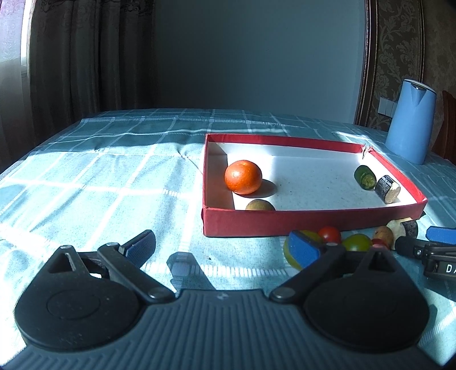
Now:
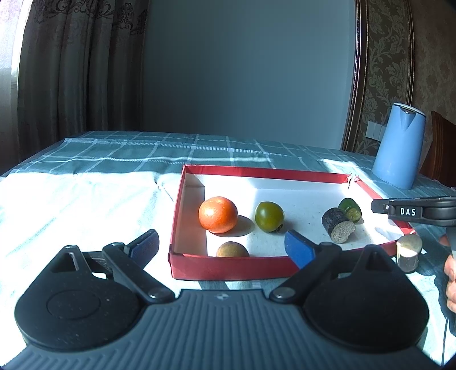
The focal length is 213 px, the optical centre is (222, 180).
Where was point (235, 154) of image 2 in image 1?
[253, 126]
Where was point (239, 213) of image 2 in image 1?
[263, 176]
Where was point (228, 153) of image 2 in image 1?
[245, 125]
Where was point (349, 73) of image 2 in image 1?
[359, 49]
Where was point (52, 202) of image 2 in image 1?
[76, 176]
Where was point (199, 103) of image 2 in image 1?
[212, 80]
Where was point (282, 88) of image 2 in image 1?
[294, 63]
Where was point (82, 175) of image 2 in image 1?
[104, 150]
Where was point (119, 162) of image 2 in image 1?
[140, 136]
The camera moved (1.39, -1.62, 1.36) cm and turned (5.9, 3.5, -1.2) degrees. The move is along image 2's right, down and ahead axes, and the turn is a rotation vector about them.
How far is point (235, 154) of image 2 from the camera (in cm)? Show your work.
In image 1: (253, 126)
Lens distortion: small
With the camera's turn undone = (253, 126) rotated by (-5.9, -3.5, 1.2) degrees = (240, 150)
Parallax in x = 240 - 235 = 5 px, too small to triangulate
Depth ≈ 49.3 cm
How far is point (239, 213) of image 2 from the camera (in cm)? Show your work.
In image 1: (263, 176)
Lens distortion: small
With the camera's turn undone = (263, 176) rotated by (-5.9, -3.5, 1.2) degrees = (250, 199)
Parallax in y = 199 - 213 = -14 px
Pixels from centre = 199 - 180 = 19 px
Depth = (focal length · move down - pixels from centre · move ahead) / parallax = (213 · (-1.62) - 19 · 1.36) / (-14) = (-345.06 - 25.84) / (-14) = -370.9 / (-14) = 26.5 cm
